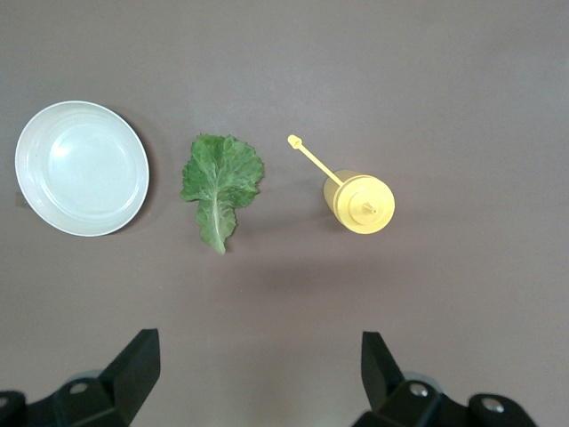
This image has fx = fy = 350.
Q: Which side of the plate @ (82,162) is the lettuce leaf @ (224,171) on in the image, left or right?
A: Right
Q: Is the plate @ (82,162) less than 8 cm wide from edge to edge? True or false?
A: False
